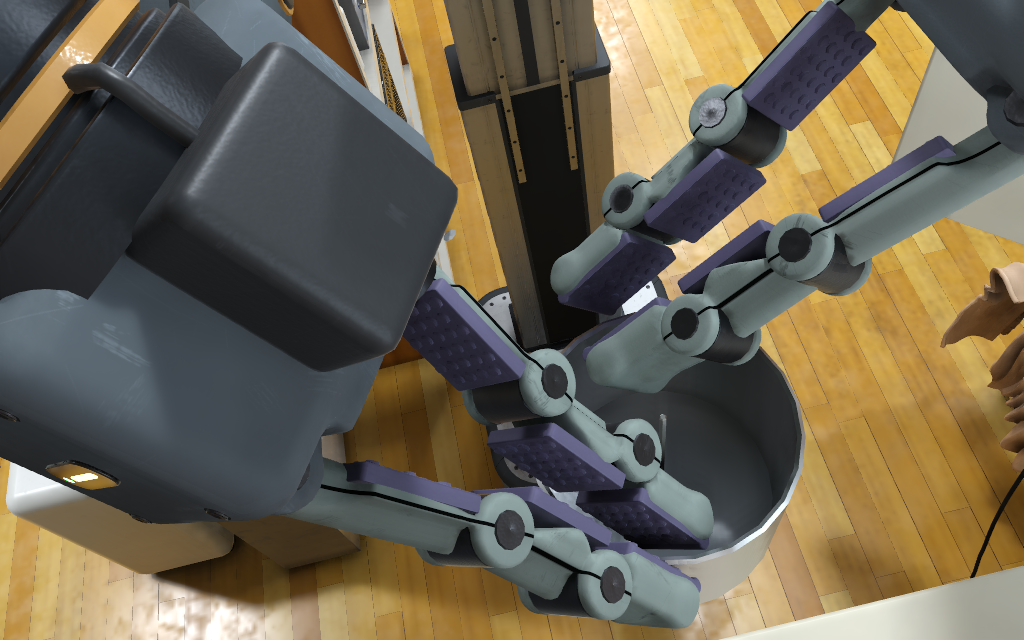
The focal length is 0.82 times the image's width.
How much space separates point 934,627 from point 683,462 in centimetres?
14.1

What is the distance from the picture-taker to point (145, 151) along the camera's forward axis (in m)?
0.111

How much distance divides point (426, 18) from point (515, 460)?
2.602m

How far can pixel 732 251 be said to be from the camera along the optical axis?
0.644 feet

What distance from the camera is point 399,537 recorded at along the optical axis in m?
0.161

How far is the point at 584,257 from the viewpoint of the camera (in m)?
0.228

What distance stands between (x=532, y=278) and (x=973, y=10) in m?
1.300

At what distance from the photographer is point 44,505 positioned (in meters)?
1.416

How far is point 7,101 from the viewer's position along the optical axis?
0.347 feet

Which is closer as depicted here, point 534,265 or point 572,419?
point 572,419

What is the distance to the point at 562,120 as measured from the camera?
1.143m

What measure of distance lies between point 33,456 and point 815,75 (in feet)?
0.596

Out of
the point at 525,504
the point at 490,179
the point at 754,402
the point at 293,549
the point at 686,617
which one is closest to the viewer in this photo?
the point at 525,504

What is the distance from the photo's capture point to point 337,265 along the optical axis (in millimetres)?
112

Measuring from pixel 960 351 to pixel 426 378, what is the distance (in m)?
1.177

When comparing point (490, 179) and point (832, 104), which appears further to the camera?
point (832, 104)

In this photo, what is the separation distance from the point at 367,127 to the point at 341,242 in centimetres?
1.8

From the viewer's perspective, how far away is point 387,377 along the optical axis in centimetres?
197.4

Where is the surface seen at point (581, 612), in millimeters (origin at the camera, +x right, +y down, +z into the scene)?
(15, 64, 184)

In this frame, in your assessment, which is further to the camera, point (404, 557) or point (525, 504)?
point (404, 557)

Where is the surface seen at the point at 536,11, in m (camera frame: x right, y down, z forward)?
(0.029, -0.363, 0.990)

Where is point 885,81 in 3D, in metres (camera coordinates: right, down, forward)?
(0.985, -0.629, 2.217)

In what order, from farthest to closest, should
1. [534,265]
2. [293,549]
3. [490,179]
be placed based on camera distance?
[293,549], [534,265], [490,179]
